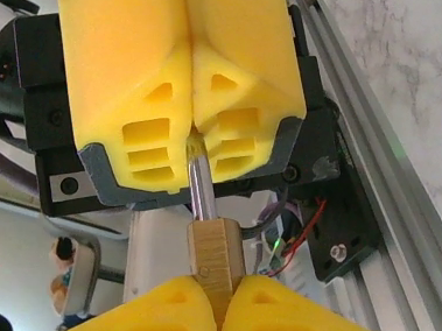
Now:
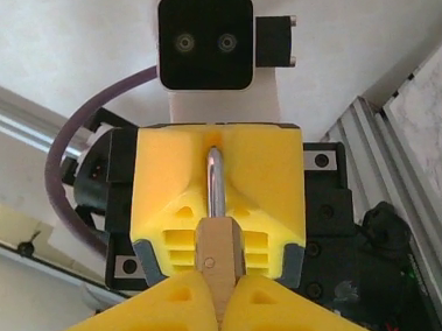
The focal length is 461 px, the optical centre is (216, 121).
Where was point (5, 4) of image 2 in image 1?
out of view
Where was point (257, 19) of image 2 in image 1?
moved
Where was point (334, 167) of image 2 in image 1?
moved
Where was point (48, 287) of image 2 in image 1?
[10, 222]
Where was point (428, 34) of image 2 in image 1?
out of view
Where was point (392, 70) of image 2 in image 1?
out of view
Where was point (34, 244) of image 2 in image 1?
out of view
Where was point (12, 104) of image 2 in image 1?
out of view
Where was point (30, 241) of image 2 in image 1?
out of view
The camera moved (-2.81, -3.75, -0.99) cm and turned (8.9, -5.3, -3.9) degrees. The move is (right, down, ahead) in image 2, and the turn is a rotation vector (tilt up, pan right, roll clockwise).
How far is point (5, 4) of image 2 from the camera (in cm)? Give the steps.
Same point in image 1: out of view, so can't triangulate
Depth ≈ 61.6 cm
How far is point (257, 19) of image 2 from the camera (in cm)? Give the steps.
Same point in image 1: it moved, so can't triangulate
Depth ≈ 19.8 cm
